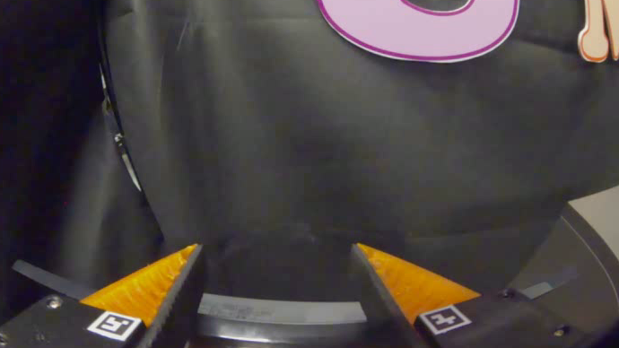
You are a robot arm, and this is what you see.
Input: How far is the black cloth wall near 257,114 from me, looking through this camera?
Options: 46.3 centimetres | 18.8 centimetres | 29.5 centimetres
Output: 29.5 centimetres
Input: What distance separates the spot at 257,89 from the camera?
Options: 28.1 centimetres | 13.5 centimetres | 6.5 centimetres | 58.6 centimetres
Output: 28.1 centimetres
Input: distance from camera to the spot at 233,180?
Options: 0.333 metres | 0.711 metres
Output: 0.333 metres
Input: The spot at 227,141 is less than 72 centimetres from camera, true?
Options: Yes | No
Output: Yes
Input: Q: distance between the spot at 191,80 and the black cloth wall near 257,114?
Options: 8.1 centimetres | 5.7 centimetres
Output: 8.1 centimetres
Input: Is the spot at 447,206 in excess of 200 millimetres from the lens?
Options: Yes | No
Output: Yes
